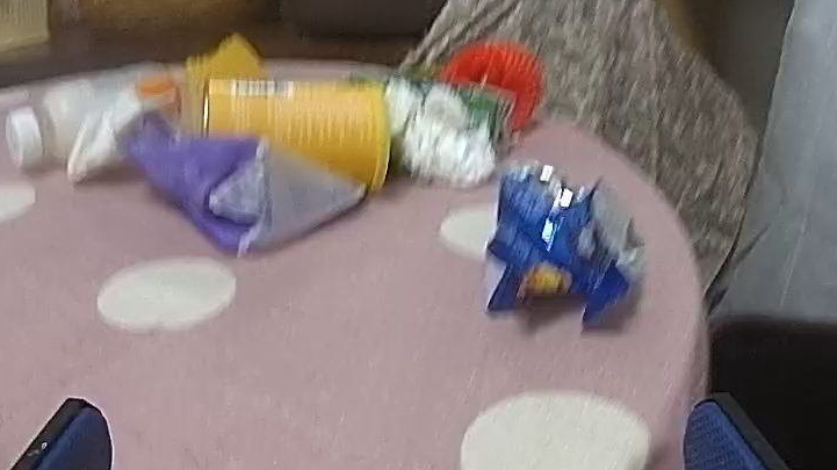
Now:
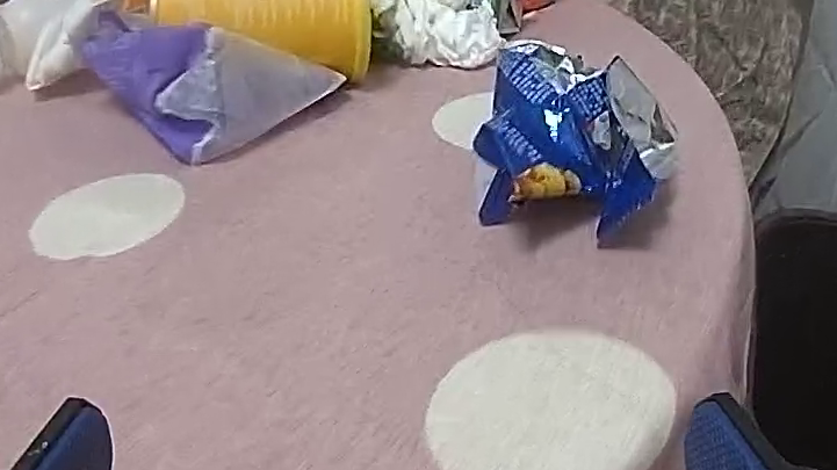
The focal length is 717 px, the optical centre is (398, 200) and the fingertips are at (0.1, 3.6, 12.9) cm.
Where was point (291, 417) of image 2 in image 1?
[353, 454]
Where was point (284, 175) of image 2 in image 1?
[319, 270]
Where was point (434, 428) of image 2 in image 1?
[467, 461]
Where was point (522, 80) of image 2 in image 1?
[523, 198]
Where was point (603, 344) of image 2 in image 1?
[590, 402]
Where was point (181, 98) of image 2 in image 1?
[233, 200]
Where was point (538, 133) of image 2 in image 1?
[539, 241]
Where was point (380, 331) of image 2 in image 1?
[415, 392]
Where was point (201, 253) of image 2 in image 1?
[257, 330]
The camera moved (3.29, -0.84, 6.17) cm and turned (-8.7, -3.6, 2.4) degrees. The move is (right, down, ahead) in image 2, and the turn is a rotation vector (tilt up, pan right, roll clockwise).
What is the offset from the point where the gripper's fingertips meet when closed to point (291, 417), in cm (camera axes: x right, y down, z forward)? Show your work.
Match in image 1: (353, 454)
Lens distortion: small
Without the rotation = (353, 454) rotated by (8.7, 3.6, -2.4) degrees = (407, 337)
Shift in x = 407 - 291 = 116 px
Pixels from centre = 407 - 398 = 9 px
Depth = (focal length * move right - pixels from centre * move ahead) / shift = (717 * 3.29 - 9 * 6.17) / 116 = (2358.93 - 55.53) / 116 = 2303.4 / 116 = 19.9 cm
Right of the camera: about -3.1 cm
Down from the camera: about 6.2 cm
Offset = (right, down, depth) - fingertips = (-3.1, 6.2, 19.9) - (0.1, 3.6, 12.9) = (-3.2, 2.6, 7.0) cm
Between the fingers? no
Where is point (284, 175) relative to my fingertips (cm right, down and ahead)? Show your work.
Match in image 1: (319, 270)
Lens distortion: small
Without the rotation = (319, 270) rotated by (8.7, 3.6, -2.4) degrees = (365, 163)
Shift in x = 365 - 284 = 81 px
Pixels from centre = 365 - 398 = -33 px
Depth = (focal length * move right - pixels from centre * move ahead) / shift = (717 * 3.29 - (-33) * 6.17) / 81 = (2358.93 - (-203.61)) / 81 = 2562.54 / 81 = 31.6 cm
Right of the camera = (x - centre x) * depth / focal length = (284 - 398) * 31.6 / 717 = -5.0 cm
Down from the camera = (y - centre y) * depth / focal length = (175 - 200) * 31.6 / 717 = -1.1 cm
Offset = (right, down, depth) - fingertips = (-5.0, -1.1, 31.6) - (0.1, 3.6, 12.9) = (-5.1, -4.7, 18.7) cm
Between the fingers? no
